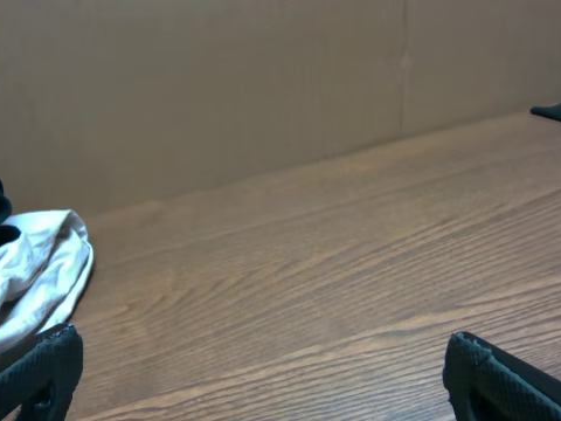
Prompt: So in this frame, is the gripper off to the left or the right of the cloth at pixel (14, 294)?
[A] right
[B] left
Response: [A]

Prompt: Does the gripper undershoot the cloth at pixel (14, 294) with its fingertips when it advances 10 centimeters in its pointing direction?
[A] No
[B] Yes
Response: [B]

